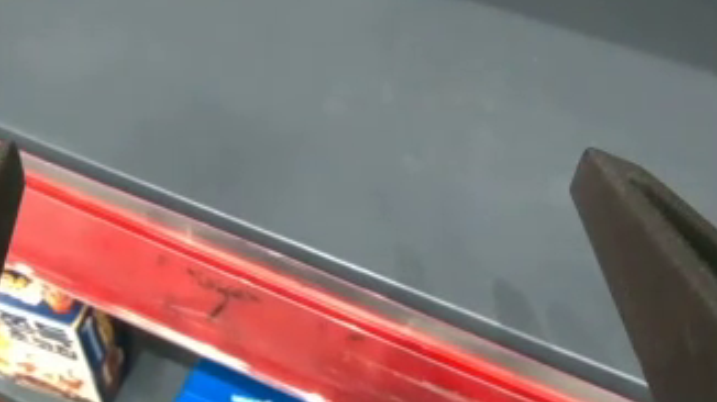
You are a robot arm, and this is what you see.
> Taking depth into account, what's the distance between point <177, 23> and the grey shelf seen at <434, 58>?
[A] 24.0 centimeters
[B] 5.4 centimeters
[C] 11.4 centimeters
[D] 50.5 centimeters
[C]
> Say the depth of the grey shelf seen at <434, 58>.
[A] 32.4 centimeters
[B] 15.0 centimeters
[A]
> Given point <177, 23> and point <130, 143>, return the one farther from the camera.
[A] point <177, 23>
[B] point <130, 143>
[A]
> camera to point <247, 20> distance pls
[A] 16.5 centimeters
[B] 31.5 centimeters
[B]
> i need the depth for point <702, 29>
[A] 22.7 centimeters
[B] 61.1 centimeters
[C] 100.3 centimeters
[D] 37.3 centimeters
[D]
